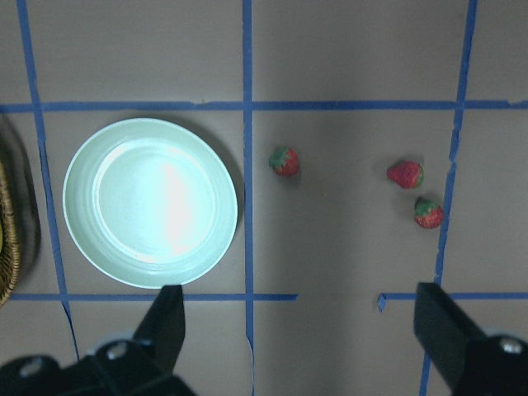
Q1. I'm wondering how far the pale mint plate near <149, 198> is from the strawberry near <406, 173>. Roughly is fine.
A1. Looks like 12 inches.

Q2. please estimate depth for the pale mint plate near <149, 198>
Roughly is fine.
A2. It's 18 inches away.

Q3. Am I right that the strawberry near <406, 173> is wider than 3 inches?
A3. no

Q4. Tell me the distance from the camera to the strawberry near <406, 173>. Roughly is fine.
A4. The camera is 17 inches from the strawberry near <406, 173>.

